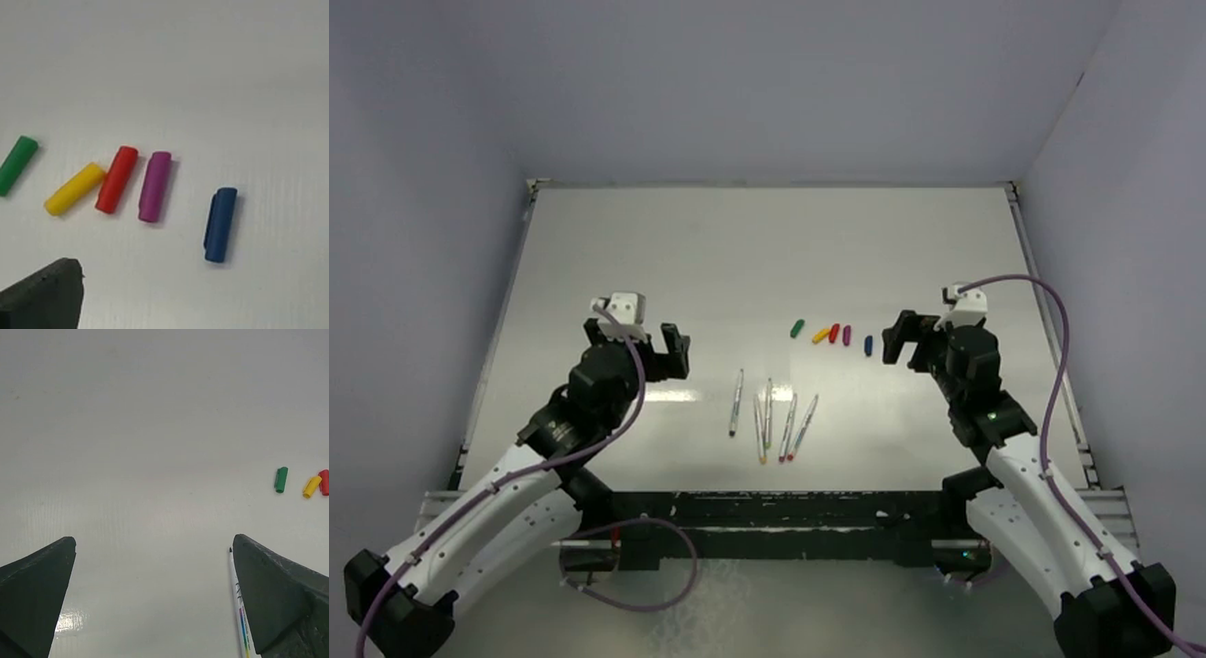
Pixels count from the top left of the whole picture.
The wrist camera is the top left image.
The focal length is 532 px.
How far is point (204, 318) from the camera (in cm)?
28.8
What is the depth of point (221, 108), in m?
0.321
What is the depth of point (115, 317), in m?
0.299
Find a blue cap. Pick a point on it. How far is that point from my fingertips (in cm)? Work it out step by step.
Where the fingertips would meet: at (236, 268), depth: about 15.0 cm
Blue cap: at (220, 223), depth: about 29.3 cm
Ahead = object depth - fingertip depth = 29.3 - 15.0 = 14.3 cm
Right of the fingertips: about -1.0 cm
Down from the fingertips: about -1.0 cm
Distance = sqrt(ahead^2 + right^2 + down^2) = sqrt(14.3^2 + (-1.0)^2 + (-1.0)^2) = 14.4 cm
